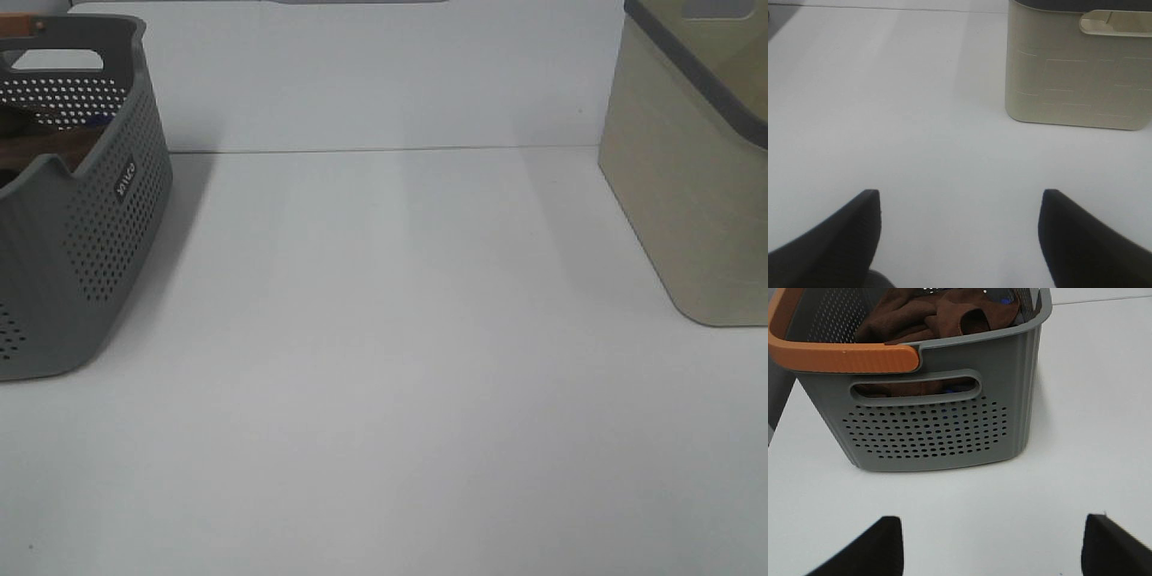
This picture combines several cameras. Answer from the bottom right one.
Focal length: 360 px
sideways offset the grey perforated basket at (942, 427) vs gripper 4.8 centimetres left
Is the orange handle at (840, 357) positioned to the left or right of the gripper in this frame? Left
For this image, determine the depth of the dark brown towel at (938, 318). 40.5 centimetres
